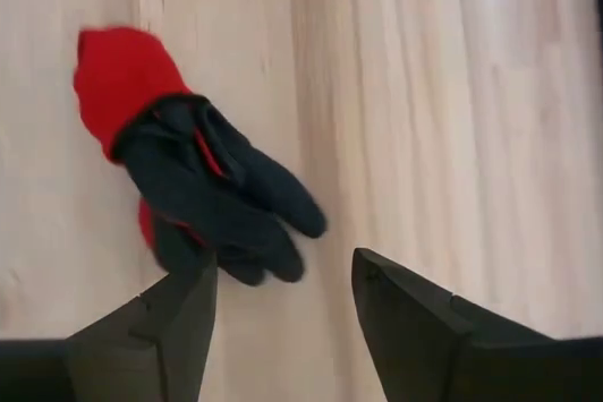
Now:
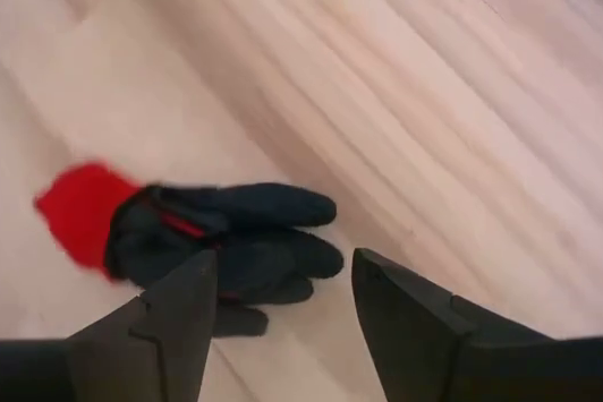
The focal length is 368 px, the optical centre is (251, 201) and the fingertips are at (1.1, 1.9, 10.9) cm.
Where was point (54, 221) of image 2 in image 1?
[85, 67]
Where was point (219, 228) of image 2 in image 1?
[237, 180]
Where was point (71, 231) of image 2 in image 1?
[97, 89]
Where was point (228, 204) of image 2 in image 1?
[251, 164]
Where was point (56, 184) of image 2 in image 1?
[109, 31]
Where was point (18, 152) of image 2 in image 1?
out of view
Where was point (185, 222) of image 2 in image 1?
[210, 152]
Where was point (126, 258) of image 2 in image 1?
[141, 143]
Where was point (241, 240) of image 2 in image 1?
[244, 202]
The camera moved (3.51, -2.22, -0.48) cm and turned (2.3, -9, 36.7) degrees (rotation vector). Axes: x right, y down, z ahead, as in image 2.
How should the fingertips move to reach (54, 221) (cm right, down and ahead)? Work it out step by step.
Same point in image 1: (85, 67)
Lens distortion: small
With the camera's turn undone = (85, 67) rotated by (-2.3, 9, -36.7) degrees = (110, 190)
Disparity in x = 110 - 54 = 56 px
Pixels from centre = 110 - 251 = -141 px
Depth = (focal length * move right - pixels from centre * move ahead) / disparity = (368 * 3.51 - (-141) * (-0.48)) / 56 = (1291.68 - 67.68) / 56 = 1224 / 56 = 21.9 cm
Right of the camera = (x - centre x) * depth / focal length = (54 - 251) * 21.9 / 368 = -11.7 cm
Down from the camera = (y - centre y) * depth / focal length = (221 - 201) * 21.9 / 368 = 1.2 cm
From the fingertips = (right, down, depth) - fingertips = (-11.7, 1.2, 21.9) - (1.1, 1.9, 10.9) = (-12.8, -0.7, 11.0) cm
If I closed now, would that point be between the fingertips? no
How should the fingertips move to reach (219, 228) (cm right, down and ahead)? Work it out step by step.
Same point in image 1: (237, 180)
Lens distortion: small
With the camera's turn undone = (237, 180) rotated by (-2.3, 9, -36.7) degrees = (286, 188)
Disparity in x = 286 - 219 = 67 px
Pixels from centre = 286 - 251 = 35 px
Depth = (focal length * move right - pixels from centre * move ahead) / disparity = (368 * 3.51 - 35 * (-0.48)) / 67 = (1291.68 - (-16.8)) / 67 = 1308.48 / 67 = 19.5 cm
Right of the camera = (x - centre x) * depth / focal length = (219 - 251) * 19.5 / 368 = -1.7 cm
Down from the camera = (y - centre y) * depth / focal length = (228 - 201) * 19.5 / 368 = 1.4 cm
From the fingertips = (right, down, depth) - fingertips = (-1.7, 1.4, 19.5) - (1.1, 1.9, 10.9) = (-2.8, -0.5, 8.6) cm
If I closed now, would that point be between the fingertips? no
